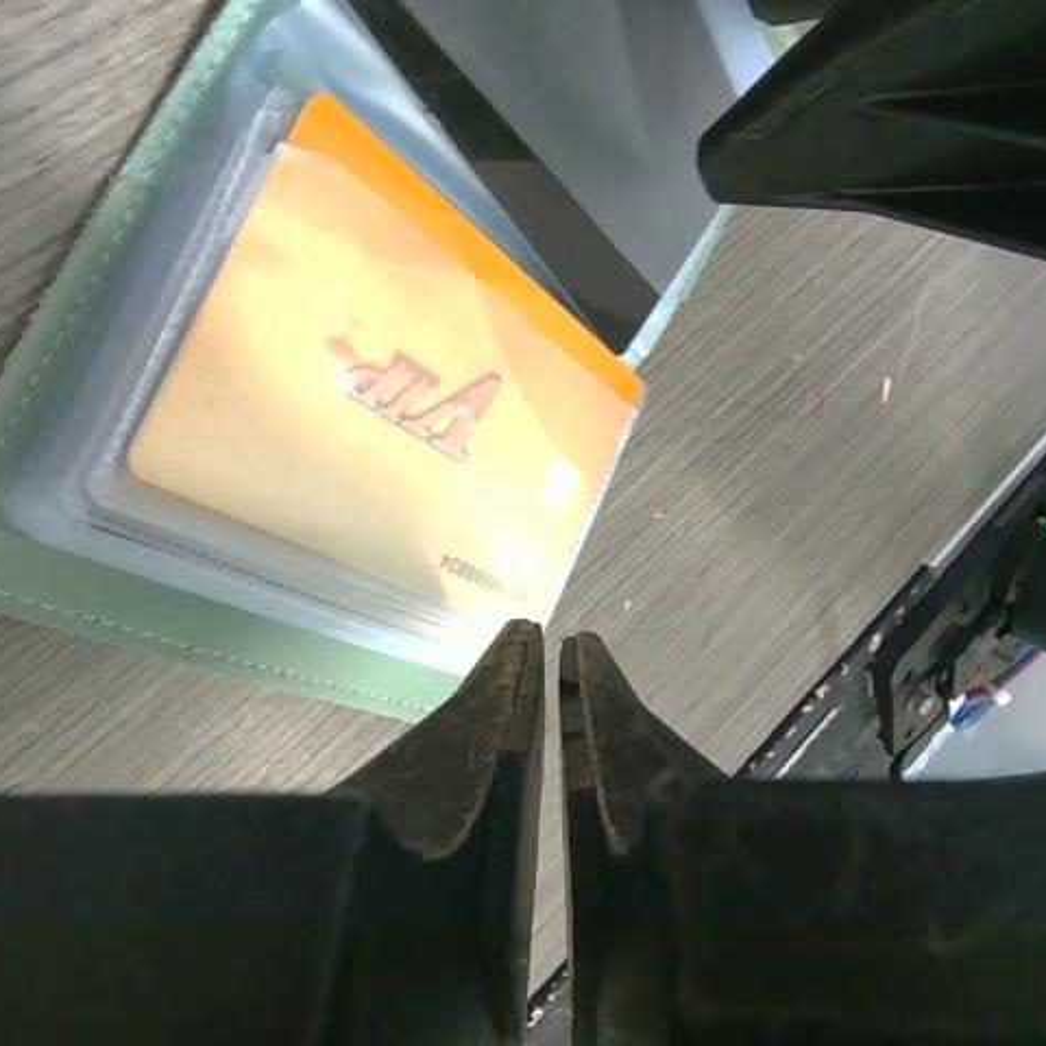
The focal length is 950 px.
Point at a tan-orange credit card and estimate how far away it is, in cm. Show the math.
Pixel: (391, 412)
Endpoints: (324, 557), (483, 237)
Apparent size = √((483 − 324)² + (557 − 237)²) = 357 px
Real size ≈ 5.3 cm
Distance = focal length × real size ÷ apparent size = 950 × 5.3 ÷ 357 = 14.1 cm
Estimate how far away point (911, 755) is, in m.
0.40
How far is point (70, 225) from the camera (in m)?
0.12
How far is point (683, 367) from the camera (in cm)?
21.1
